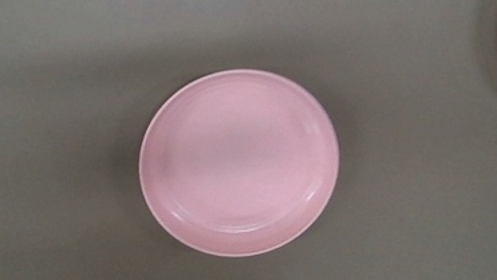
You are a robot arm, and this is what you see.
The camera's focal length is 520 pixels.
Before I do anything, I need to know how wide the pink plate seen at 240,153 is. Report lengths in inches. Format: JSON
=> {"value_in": 7.8}
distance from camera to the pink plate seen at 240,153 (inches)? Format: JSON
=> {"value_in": 21.0}
